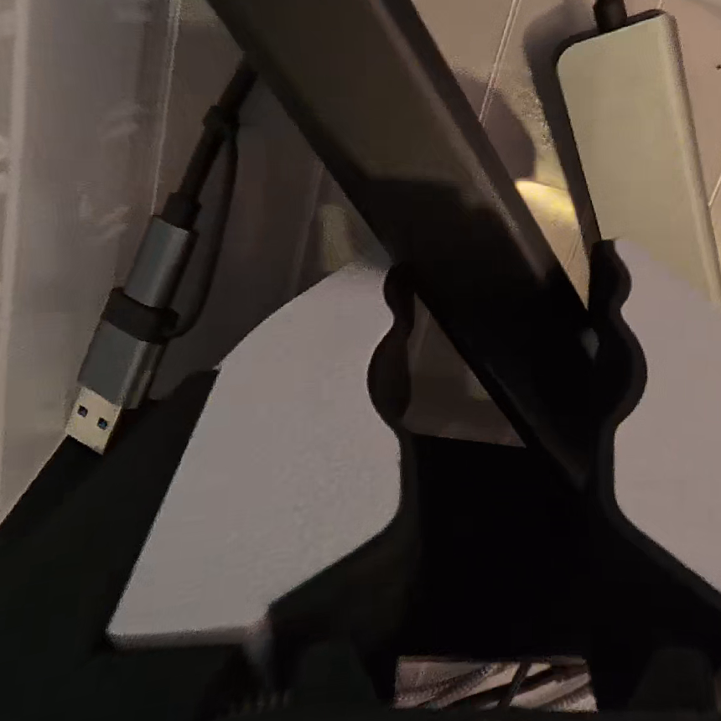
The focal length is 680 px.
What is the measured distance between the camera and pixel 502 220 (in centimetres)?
10.5

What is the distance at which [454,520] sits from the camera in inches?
6.41

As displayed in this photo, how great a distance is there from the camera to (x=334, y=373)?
0.315 feet

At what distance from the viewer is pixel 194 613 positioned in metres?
0.071

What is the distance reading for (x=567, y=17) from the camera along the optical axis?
0.145 meters

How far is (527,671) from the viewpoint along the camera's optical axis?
24.0cm

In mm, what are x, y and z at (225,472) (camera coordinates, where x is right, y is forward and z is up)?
(-14, 85, -12)

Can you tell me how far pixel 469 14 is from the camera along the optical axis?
146 millimetres

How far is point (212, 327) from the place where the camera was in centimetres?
18.2

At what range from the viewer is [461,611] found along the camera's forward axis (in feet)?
0.477

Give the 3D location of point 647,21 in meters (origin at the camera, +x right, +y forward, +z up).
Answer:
(0.063, 0.131, 0.074)

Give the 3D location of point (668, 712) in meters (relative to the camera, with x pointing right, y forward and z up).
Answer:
(0.025, 0.051, -0.027)
